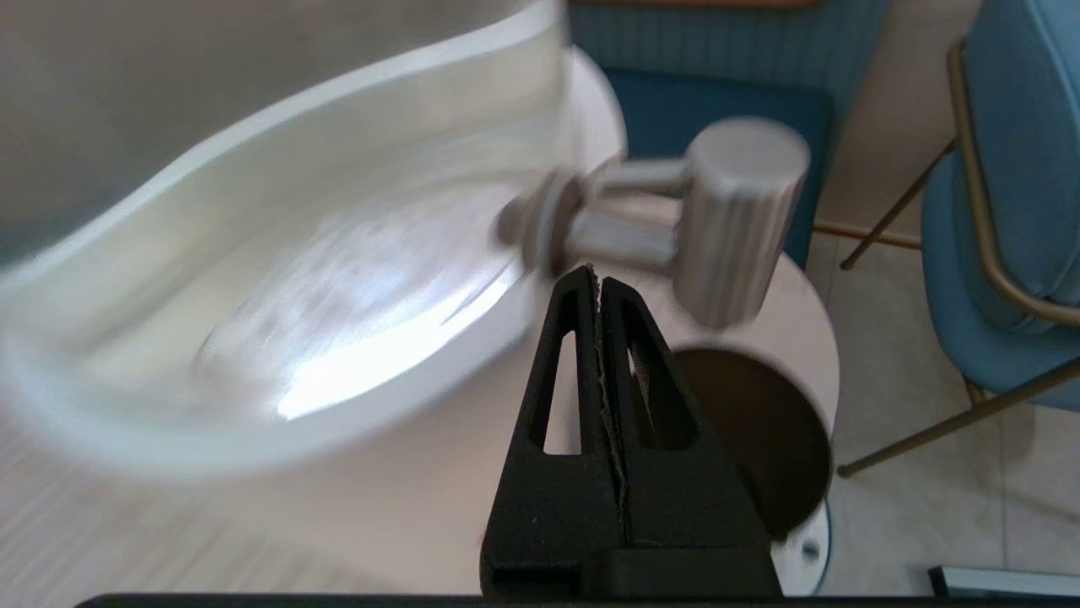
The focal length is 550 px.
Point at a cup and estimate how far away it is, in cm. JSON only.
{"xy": [760, 440], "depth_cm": 21.6}
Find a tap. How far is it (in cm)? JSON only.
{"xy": [734, 220], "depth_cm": 11.9}
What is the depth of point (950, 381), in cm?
113.1
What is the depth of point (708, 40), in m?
1.051
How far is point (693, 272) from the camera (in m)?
0.136
